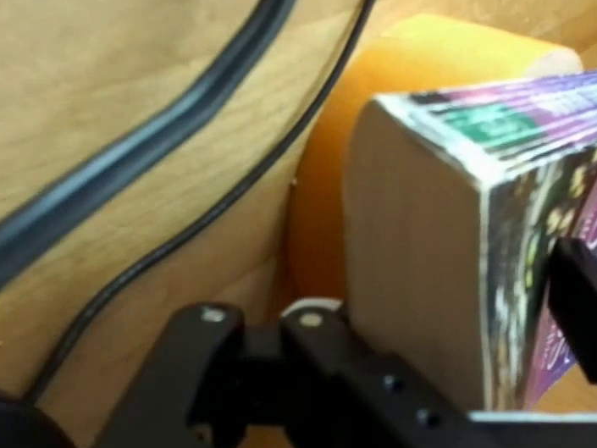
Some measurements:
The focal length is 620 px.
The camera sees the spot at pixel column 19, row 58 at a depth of 4.4 inches.
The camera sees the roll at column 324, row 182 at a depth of 6.9 inches.
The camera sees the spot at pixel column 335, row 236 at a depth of 6.9 inches.
